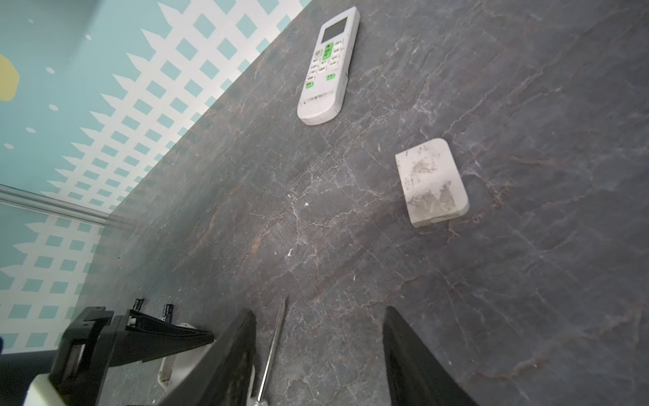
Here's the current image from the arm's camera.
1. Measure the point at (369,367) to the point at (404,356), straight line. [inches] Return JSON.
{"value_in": 3.7}
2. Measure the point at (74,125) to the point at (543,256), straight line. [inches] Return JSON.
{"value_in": 32.9}
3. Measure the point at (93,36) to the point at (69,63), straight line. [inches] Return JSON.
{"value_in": 3.3}
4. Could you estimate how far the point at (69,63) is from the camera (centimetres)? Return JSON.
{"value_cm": 44.5}
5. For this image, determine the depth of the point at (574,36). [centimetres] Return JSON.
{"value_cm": 14.6}
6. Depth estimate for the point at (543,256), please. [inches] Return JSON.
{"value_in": 4.7}
